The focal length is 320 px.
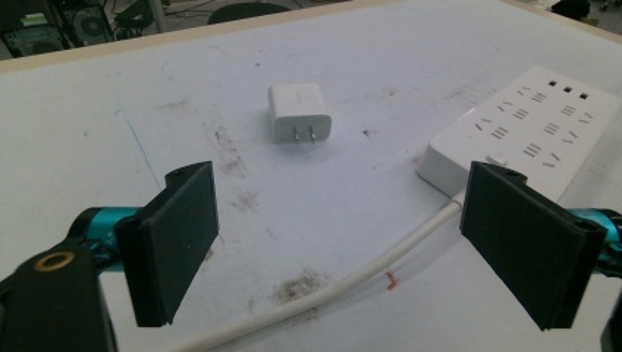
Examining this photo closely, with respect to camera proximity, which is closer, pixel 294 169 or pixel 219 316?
pixel 219 316

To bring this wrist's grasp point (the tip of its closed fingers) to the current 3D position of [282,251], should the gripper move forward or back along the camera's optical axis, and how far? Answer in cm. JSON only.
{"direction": "forward", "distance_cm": 8.1}

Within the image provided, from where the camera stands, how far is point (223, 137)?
0.264 m

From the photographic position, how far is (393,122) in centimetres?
29.7

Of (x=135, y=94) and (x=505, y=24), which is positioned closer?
(x=135, y=94)

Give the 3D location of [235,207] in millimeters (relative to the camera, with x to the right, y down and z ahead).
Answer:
(-51, 21, 214)

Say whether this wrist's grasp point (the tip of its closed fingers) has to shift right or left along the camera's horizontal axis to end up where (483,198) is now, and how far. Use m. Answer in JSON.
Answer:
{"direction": "right", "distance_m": 0.041}

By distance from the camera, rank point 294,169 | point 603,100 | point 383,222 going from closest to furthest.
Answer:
1. point 383,222
2. point 294,169
3. point 603,100

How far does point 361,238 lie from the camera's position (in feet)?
0.673

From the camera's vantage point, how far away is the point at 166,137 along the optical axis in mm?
259

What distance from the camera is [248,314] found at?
0.167m

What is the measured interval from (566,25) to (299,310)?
64.5 centimetres

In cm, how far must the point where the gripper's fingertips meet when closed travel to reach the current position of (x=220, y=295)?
10.1

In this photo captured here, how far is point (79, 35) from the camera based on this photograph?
50.54 inches

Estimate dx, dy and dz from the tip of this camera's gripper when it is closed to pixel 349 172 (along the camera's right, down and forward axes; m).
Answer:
(0.020, -0.010, 0.133)

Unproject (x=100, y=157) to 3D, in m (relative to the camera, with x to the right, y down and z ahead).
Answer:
(-0.158, -0.014, 0.237)

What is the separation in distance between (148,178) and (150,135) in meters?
0.049

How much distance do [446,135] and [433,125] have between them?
6.4 cm

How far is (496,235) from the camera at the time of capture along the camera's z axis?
0.286ft

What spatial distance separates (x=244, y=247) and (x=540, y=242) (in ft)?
0.513

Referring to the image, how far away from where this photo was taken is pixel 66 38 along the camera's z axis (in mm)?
1210

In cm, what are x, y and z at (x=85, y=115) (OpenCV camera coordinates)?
(-19.4, -5.3, 27.1)

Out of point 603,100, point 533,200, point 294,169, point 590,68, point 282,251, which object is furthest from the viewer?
point 590,68

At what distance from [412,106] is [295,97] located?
12.7 cm

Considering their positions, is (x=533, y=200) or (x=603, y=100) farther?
(x=603, y=100)

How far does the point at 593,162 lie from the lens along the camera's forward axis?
0.277 metres

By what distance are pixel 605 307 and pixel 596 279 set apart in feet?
0.059
